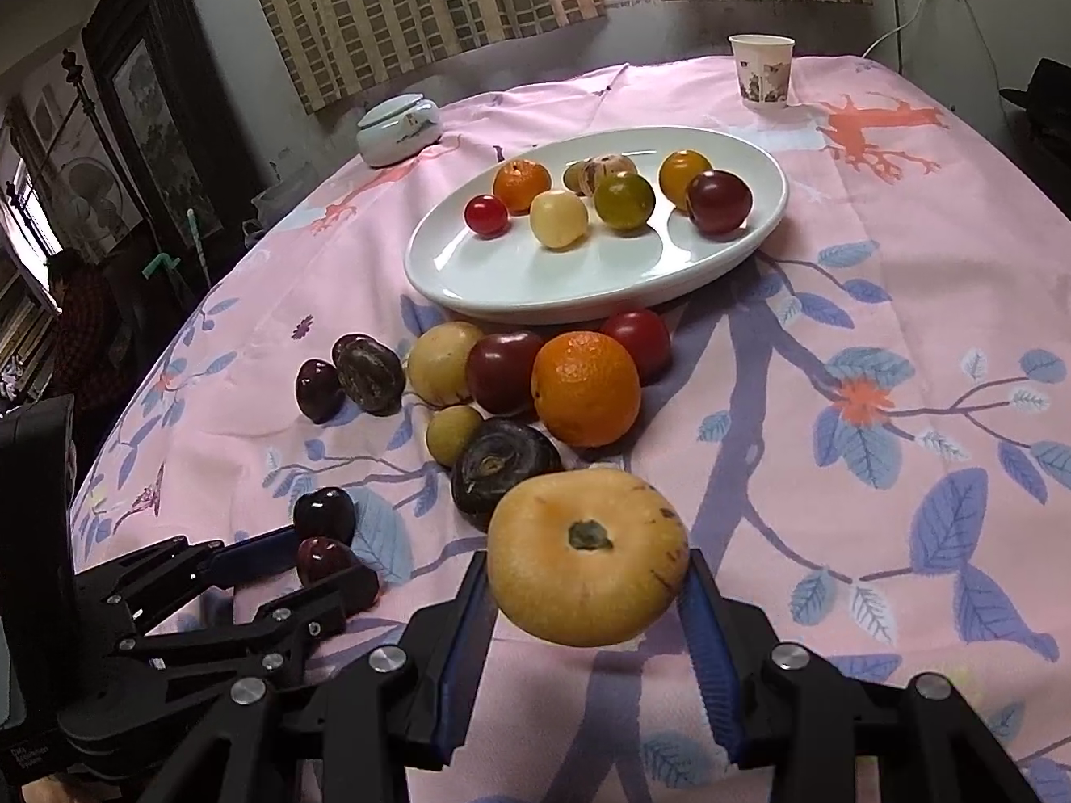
Does the white oval plate @ [510, 280] have to move farther from or closer to the camera to get to the white jar @ [393, 131]?
Answer:
Farther.
Using the paper cup @ [761, 57] as the anchor, which vertical direction in the image is the white oval plate @ [510, 280]? Answer up or down.
Answer:
Down.
Reply with right or left: which side of the paper cup @ [761, 57] is the yellow-orange round fruit @ [586, 553] on in the image?
Answer:
Left.
